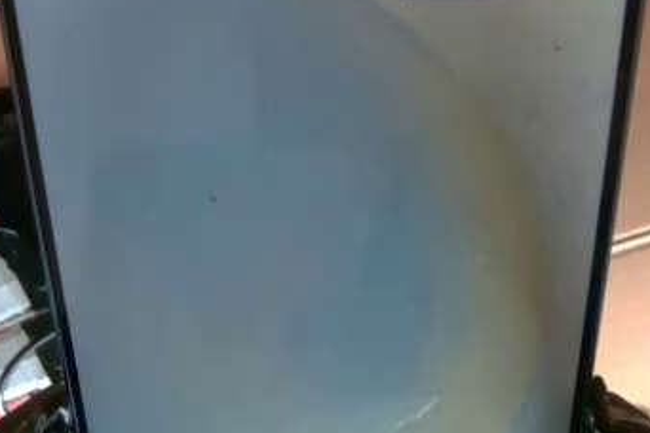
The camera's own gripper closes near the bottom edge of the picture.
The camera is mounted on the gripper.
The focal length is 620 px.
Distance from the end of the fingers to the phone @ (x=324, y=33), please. That's about 2.3 inches.
